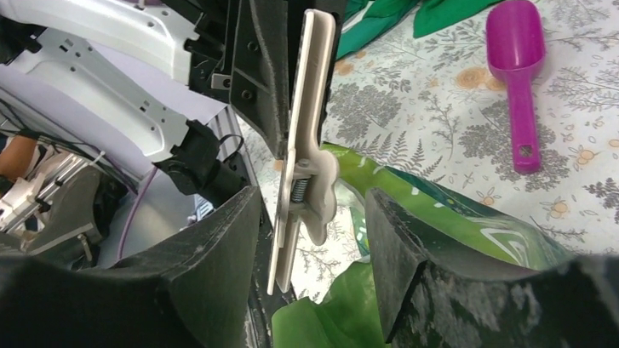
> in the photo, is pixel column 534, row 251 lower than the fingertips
Yes.
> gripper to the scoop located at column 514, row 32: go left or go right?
Right.
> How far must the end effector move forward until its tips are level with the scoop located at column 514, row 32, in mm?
~300 millimeters.
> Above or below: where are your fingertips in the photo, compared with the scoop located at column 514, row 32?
Below.
